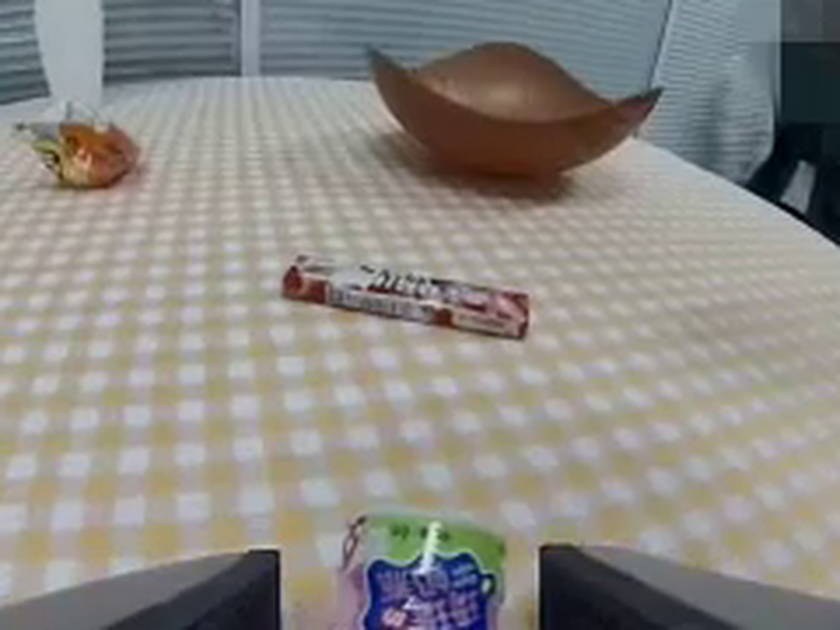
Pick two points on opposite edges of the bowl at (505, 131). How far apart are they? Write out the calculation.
Physical size ≈ 19.1 cm
Edges: (390, 110), (652, 110)
Size in pixels = 652 − 390 = 262 px
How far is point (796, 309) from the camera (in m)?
0.30
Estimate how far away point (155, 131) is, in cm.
46.4
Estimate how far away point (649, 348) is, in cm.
24.6
